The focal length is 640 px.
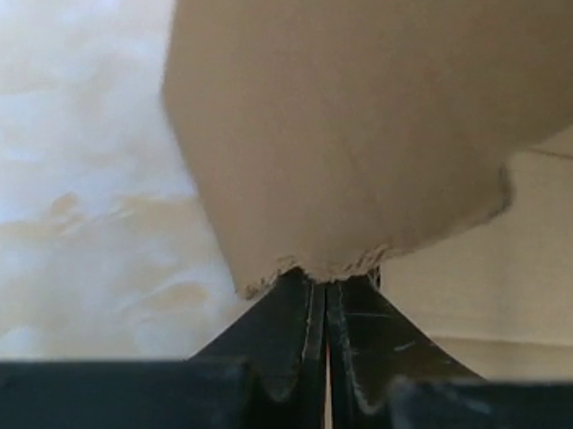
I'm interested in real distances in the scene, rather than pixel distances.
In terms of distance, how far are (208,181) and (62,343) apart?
0.165ft

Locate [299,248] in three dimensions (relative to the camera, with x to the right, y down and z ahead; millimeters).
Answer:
(3, 7, 126)

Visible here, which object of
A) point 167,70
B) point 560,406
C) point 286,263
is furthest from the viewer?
point 167,70

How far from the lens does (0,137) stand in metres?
0.159

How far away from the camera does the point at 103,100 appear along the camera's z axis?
167 millimetres

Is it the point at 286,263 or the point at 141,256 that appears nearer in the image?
the point at 286,263

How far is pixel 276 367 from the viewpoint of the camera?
0.256ft

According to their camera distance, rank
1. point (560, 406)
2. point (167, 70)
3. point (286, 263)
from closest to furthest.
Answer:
point (560, 406), point (286, 263), point (167, 70)

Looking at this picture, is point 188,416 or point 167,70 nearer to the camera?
point 188,416

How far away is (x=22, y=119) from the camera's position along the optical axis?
160 mm

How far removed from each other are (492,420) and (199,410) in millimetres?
15

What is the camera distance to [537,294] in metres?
0.187

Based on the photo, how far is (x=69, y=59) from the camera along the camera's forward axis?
0.166m

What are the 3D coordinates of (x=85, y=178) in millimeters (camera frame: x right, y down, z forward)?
(-50, -9, 162)

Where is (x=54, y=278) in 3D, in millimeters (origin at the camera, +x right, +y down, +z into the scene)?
(-55, 15, 156)

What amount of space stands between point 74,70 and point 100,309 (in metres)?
0.061

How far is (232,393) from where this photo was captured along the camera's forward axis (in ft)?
0.117

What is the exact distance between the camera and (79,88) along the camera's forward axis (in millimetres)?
165

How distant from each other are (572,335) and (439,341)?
4.4 centimetres

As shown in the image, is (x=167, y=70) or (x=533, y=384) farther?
(x=167, y=70)

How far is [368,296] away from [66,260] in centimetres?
8.3

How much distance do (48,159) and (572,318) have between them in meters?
0.154

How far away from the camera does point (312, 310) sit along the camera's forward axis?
0.329ft
